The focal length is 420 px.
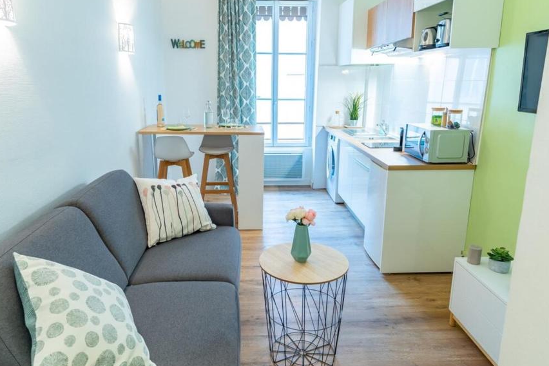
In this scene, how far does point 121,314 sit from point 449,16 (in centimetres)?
308

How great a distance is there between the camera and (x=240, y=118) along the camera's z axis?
5.55 metres

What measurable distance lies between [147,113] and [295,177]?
2458 millimetres

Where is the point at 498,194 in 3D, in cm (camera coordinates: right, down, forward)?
(152, 8, 290)

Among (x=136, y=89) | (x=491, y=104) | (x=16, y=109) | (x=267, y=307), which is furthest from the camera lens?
(x=136, y=89)

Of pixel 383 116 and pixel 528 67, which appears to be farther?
pixel 383 116

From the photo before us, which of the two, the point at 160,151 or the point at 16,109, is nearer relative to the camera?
the point at 16,109

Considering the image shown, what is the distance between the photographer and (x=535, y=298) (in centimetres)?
114

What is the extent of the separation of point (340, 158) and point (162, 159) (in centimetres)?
210

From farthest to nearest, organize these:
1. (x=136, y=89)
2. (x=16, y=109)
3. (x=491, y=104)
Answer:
(x=136, y=89) → (x=491, y=104) → (x=16, y=109)

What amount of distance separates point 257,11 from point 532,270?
5.21 metres

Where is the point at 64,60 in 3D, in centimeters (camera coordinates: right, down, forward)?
(-120, -70, 236)

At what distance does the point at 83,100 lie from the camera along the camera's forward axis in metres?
2.60

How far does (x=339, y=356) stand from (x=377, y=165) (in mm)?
1629

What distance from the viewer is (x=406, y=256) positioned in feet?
10.9

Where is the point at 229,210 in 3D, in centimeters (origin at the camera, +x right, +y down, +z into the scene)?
(-33, 20, 298)

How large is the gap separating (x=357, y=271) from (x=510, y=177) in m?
1.30

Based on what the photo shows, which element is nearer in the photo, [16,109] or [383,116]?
[16,109]

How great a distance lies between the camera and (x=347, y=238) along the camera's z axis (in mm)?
4141

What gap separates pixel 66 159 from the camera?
7.64 feet

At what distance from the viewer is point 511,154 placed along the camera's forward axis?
9.07ft

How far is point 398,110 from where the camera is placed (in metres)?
4.63

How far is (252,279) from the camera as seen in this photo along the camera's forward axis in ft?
10.6
